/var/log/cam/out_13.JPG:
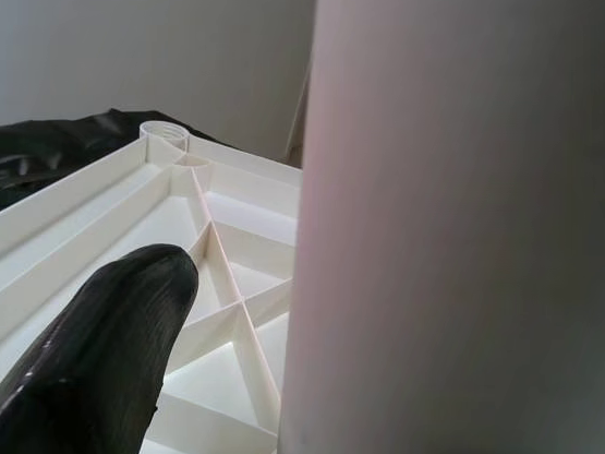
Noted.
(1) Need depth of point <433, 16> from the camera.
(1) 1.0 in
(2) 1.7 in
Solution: (2)
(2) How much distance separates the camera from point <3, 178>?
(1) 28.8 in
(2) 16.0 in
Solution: (2)
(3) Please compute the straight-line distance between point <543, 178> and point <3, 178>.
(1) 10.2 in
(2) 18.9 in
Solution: (2)
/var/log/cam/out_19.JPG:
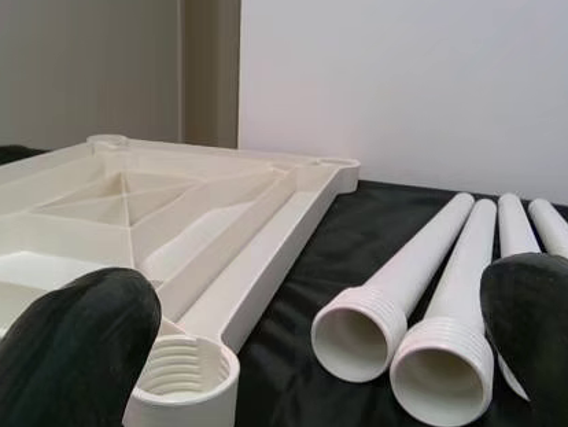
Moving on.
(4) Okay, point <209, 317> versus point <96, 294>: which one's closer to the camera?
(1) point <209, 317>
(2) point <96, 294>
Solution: (2)
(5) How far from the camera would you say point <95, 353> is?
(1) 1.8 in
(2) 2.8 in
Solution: (2)
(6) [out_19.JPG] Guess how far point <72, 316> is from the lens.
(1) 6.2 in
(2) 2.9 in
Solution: (2)
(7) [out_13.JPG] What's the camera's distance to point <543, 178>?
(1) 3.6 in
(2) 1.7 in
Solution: (2)
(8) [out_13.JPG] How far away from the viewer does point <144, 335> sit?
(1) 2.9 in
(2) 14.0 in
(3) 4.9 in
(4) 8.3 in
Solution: (1)
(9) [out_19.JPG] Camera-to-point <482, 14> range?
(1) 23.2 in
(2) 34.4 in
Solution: (1)
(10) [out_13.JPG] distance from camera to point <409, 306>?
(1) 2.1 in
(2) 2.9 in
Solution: (1)
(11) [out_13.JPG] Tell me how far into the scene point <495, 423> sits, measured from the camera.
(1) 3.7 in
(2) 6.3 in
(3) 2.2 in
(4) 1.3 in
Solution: (3)
